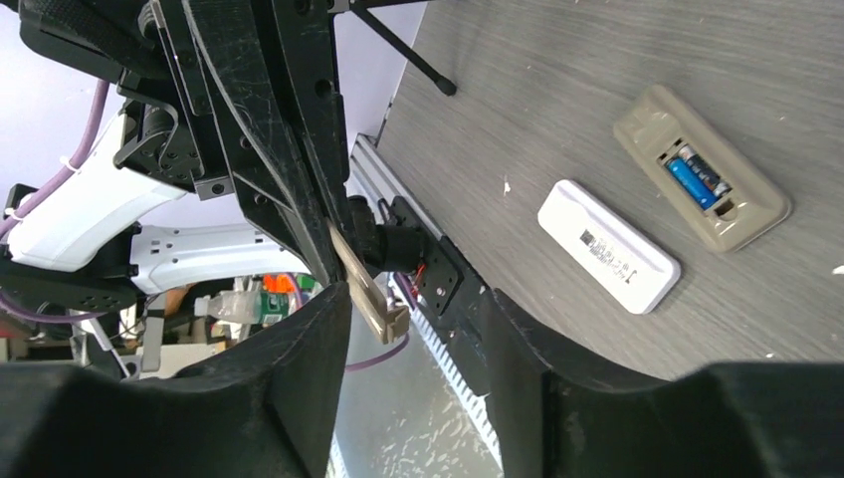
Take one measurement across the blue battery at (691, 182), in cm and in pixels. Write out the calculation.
True span ~ 4.1 cm
Edge pixels: (672, 160), (711, 205)
Span in pixels = sqrt((711 - 672)**2 + (205 - 160)**2) = 60 px
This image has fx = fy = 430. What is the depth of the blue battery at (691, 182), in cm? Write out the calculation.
Distance = focal length * true span / span in pixels = 430 * 4.1 / 60 = 29.4 cm
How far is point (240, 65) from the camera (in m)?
0.164
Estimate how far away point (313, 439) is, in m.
0.091
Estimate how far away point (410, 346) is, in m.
0.599
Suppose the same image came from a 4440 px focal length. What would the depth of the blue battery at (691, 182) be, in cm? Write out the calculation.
Distance = focal length * true span / span in pixels = 4440 * 4.1 / 60 = 303.4 cm
